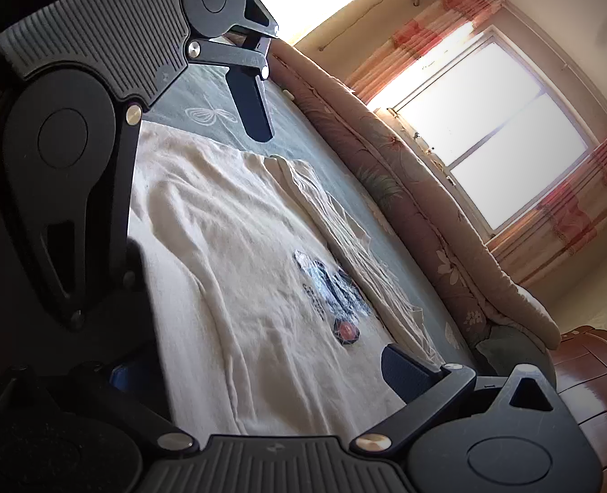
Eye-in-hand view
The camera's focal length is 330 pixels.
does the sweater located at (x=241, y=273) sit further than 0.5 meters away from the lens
no

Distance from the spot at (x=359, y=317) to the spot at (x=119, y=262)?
~0.286 meters

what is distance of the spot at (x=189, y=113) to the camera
Around 0.361 meters.

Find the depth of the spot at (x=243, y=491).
0.042 meters, roughly.

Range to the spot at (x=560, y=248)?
Looks like 2.022 meters.

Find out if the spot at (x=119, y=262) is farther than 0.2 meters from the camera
no

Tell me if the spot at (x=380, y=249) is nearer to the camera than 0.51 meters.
no

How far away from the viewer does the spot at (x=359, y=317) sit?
The depth is 0.356 meters.

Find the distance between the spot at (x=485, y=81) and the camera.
Close to 2.397 meters.

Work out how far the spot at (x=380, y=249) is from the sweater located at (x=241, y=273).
I get 0.497 meters.

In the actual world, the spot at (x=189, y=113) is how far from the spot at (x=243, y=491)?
About 0.395 meters apart.

